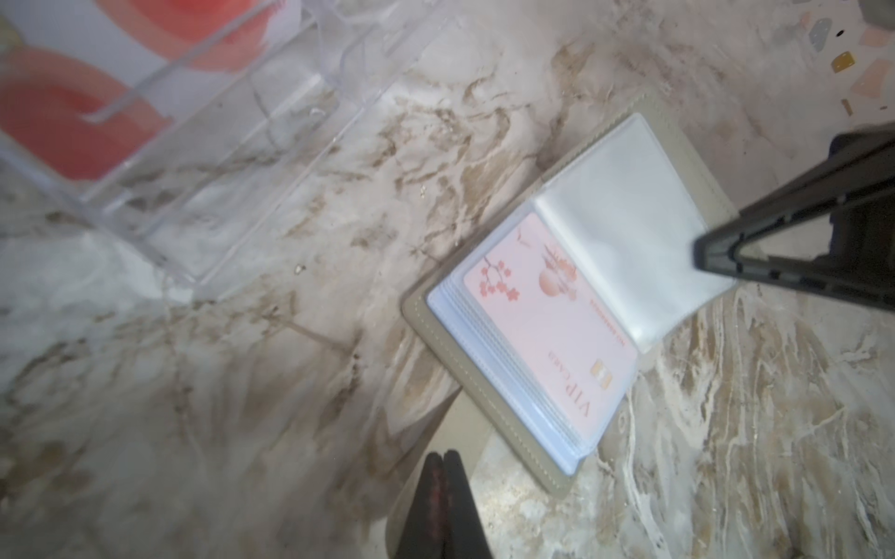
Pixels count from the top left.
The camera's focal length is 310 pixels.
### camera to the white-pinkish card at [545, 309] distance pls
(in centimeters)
Approximately 14.3cm

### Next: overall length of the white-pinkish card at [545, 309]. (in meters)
Approximately 0.090m

